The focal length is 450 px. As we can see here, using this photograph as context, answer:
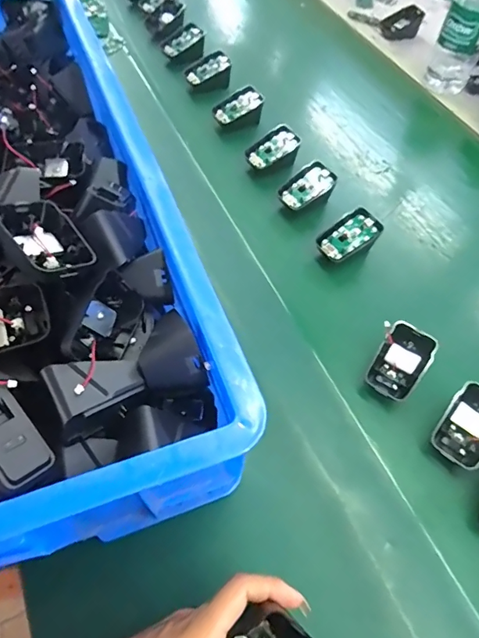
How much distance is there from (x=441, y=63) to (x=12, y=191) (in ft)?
2.28

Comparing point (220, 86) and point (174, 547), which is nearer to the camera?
point (174, 547)

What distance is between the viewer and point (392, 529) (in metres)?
0.35

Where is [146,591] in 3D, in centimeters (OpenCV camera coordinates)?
(-7.8, 22.9, 37.6)

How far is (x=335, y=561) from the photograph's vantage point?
1.188 feet

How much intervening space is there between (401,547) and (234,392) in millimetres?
201

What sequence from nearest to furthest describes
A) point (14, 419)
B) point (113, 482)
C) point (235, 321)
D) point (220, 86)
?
point (113, 482) < point (14, 419) < point (235, 321) < point (220, 86)

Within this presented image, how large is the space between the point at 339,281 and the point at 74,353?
1.084 feet

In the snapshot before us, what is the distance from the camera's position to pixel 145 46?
803 millimetres

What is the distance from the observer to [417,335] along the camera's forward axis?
1.404 feet

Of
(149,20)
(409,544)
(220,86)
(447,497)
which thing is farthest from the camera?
(149,20)

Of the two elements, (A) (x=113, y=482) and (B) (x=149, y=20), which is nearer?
(A) (x=113, y=482)

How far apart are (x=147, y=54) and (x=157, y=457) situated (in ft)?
2.53

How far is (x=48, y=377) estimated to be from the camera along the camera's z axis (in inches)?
10.94

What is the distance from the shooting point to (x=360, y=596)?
1.135 ft

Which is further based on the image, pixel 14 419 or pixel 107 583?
pixel 107 583

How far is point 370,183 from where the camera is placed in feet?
1.96

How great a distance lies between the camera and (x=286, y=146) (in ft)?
1.93

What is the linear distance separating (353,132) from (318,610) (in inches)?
23.61

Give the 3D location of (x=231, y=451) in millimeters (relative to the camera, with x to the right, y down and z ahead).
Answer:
(-4, 74, 250)

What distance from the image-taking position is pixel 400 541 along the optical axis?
0.35 m

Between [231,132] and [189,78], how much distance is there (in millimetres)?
122

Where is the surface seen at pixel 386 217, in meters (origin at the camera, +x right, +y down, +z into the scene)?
(0.183, -0.126, 0.562)
